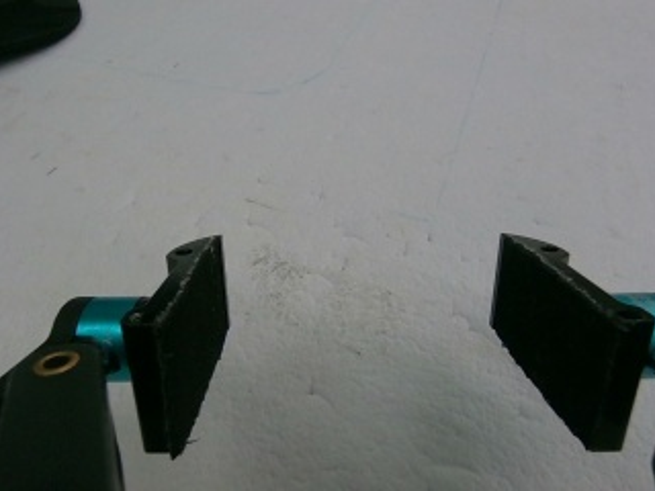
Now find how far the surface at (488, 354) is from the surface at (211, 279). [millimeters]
80 millimetres
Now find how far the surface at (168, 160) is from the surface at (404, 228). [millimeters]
102 millimetres
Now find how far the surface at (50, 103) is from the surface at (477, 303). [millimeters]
218 millimetres
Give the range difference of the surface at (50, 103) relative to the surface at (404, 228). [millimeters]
58 millimetres
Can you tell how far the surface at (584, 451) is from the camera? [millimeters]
109 millimetres
